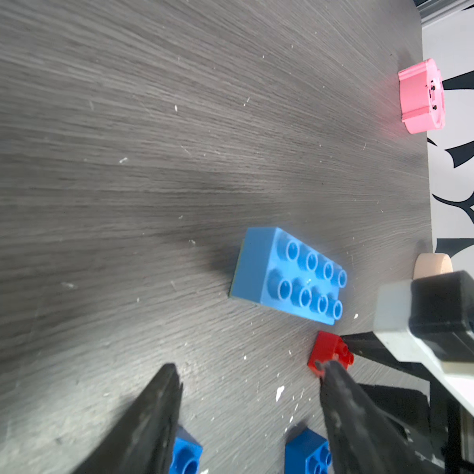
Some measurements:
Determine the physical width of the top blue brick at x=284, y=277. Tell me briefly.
The width of the top blue brick at x=284, y=277 is 1.2 inches.
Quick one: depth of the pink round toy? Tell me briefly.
Measured from the camera, the pink round toy is 16.5 inches away.
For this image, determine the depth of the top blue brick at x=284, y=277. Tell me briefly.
The camera is separated from the top blue brick at x=284, y=277 by 4.6 inches.
